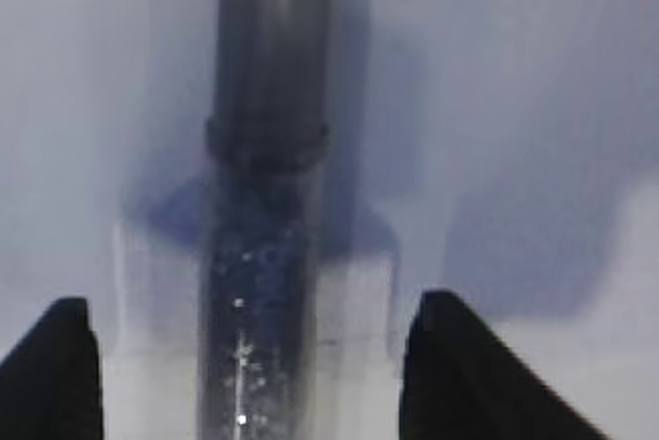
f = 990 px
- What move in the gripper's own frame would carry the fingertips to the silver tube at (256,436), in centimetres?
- Move the gripper 0.1 cm right, 1.3 cm down and 0.5 cm back.
